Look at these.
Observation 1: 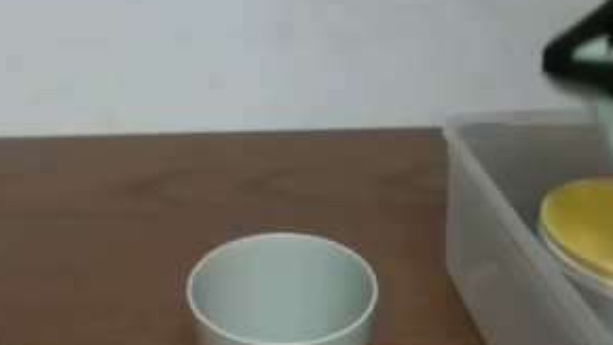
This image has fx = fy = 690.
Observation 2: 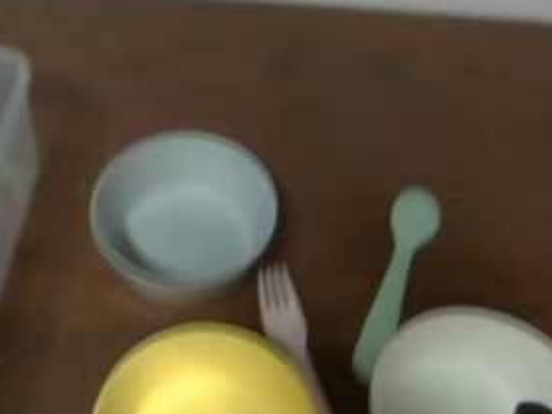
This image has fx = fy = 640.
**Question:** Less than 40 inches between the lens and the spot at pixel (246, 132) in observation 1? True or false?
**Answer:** true

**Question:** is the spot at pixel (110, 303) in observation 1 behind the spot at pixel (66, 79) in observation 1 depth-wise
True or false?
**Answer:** false

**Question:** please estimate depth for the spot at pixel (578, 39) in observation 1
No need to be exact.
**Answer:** Roughly 12 inches.

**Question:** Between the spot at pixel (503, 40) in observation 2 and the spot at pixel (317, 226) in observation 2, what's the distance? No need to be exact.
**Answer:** Estimated: 10 inches.

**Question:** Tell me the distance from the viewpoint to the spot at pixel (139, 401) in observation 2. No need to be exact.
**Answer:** The camera is 14 inches from the spot at pixel (139, 401) in observation 2.

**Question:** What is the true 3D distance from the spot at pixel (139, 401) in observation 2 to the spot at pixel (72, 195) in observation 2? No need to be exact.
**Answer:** roughly 6 inches

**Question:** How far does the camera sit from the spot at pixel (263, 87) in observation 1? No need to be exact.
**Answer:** Approximately 24 inches.

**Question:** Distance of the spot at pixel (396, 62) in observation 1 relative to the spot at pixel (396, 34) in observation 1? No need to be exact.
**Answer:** My estimate is 1 inch.

